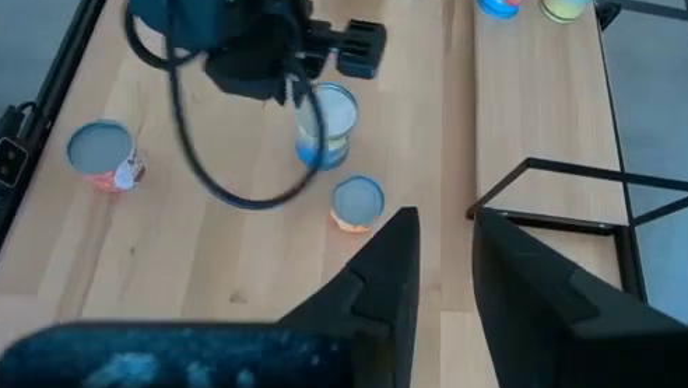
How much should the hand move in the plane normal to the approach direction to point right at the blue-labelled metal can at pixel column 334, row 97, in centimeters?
8 cm left and 6 cm down
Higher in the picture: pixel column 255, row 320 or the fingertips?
the fingertips
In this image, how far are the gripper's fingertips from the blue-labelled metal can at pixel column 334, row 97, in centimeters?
roughly 41 cm
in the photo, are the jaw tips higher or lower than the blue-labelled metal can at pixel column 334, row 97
lower
